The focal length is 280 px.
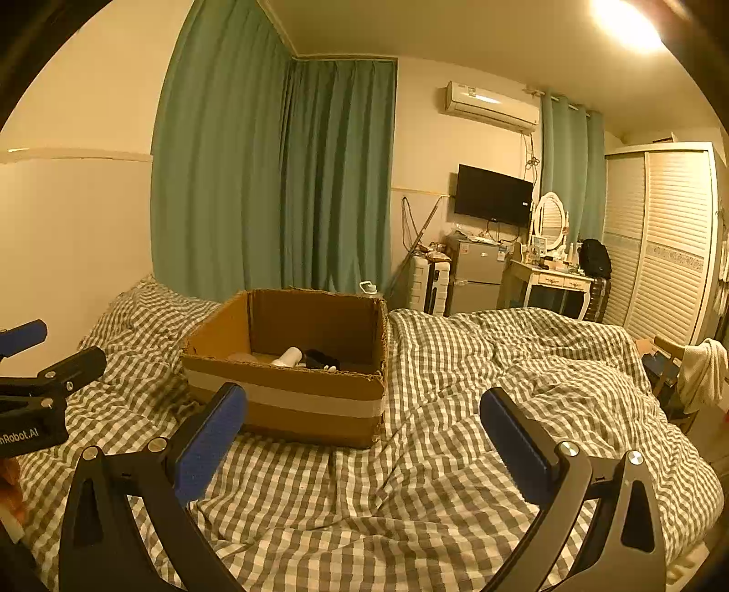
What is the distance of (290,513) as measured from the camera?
0.827 ft

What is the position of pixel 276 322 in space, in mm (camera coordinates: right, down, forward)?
(-173, 34, 534)

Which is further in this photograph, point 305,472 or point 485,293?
point 485,293

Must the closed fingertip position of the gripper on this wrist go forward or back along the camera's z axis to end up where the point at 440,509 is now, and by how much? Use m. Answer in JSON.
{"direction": "forward", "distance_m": 0.081}

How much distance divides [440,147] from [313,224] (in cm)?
129.3

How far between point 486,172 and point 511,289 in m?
1.027

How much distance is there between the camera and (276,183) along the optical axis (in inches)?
82.09

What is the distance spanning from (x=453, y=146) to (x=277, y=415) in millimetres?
2432

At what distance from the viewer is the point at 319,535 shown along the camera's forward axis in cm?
20.8

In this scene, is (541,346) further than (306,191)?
No

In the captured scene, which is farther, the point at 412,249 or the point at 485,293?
the point at 412,249

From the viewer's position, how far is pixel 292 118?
1.990m

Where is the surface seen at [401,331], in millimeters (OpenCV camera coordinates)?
(84, 59, 639)

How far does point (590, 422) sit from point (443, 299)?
176.2 centimetres

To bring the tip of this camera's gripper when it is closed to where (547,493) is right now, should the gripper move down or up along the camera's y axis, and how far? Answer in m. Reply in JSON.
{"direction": "down", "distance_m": 0.017}

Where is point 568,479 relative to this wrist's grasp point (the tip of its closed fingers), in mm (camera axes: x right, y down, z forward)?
(54, 10, -80)

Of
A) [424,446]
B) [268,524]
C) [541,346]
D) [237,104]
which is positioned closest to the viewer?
[268,524]

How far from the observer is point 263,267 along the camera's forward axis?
77.65 inches

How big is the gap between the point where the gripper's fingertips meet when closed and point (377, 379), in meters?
0.185

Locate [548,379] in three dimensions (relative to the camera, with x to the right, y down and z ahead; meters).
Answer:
(0.350, 0.141, 0.440)

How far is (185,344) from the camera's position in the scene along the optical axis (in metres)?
0.321

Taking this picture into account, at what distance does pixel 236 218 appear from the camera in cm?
148.8

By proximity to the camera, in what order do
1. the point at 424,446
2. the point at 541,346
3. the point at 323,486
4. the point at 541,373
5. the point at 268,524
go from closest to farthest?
1. the point at 268,524
2. the point at 323,486
3. the point at 424,446
4. the point at 541,373
5. the point at 541,346

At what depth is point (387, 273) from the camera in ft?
7.789

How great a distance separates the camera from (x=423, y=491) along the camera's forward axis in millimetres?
253

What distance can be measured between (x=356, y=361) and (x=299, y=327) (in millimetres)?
131

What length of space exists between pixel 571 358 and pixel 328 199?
2138 millimetres
